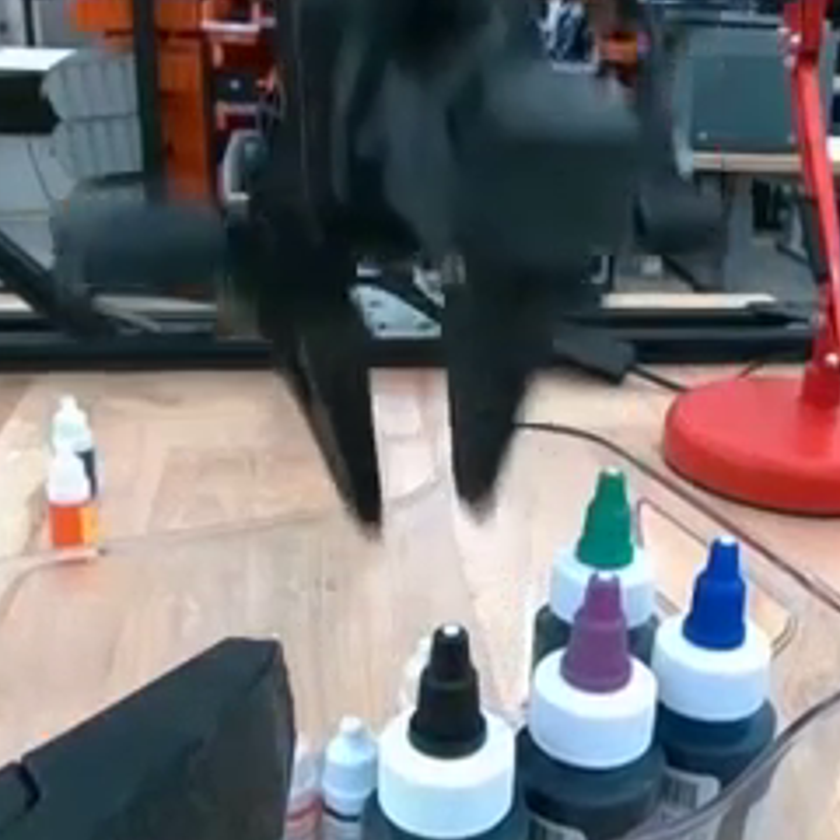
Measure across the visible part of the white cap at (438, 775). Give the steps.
True size ≈ 2.7 cm
Edge pixels: (379, 775), (512, 775)
Apparent size = 512 − 379 = 133 px
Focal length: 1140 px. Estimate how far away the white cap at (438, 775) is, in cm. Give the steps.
Distance = focal length × true size / apparent size = 1140 × 2.7 / 133 = 23.1 cm
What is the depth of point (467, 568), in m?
0.500
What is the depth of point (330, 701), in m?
0.403
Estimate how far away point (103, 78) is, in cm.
249.8
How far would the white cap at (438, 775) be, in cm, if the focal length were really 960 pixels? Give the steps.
Distance = focal length × true size / apparent size = 960 × 2.7 / 133 = 19.5 cm
